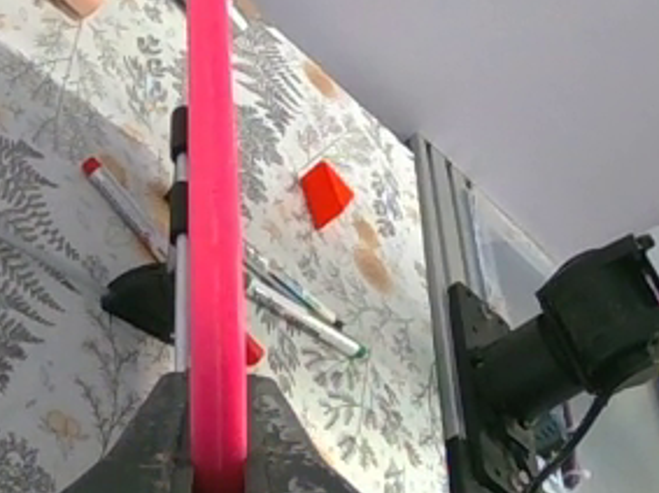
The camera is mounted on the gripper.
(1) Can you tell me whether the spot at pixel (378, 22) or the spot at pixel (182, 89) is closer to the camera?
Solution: the spot at pixel (182, 89)
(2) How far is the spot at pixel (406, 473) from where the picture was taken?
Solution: roughly 0.605m
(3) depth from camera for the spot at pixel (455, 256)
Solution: roughly 0.863m
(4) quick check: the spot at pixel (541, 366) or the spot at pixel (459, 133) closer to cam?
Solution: the spot at pixel (541, 366)
